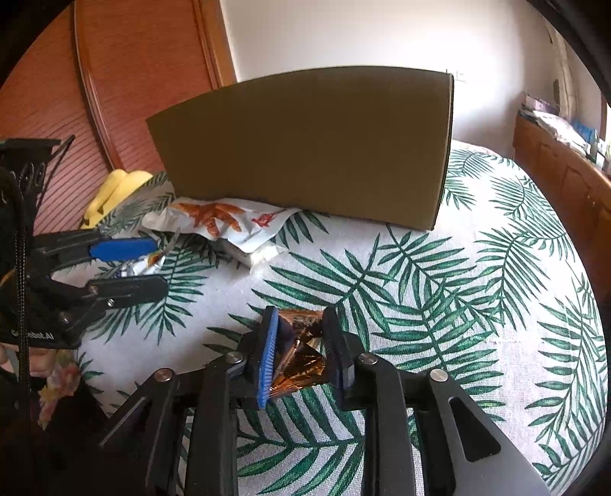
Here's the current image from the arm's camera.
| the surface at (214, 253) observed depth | 7.4 in |
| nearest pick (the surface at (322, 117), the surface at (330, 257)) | The surface at (322, 117) |
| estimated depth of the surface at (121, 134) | 24.4 in |
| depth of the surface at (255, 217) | 7.4 in |
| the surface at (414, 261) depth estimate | 6.0 in |
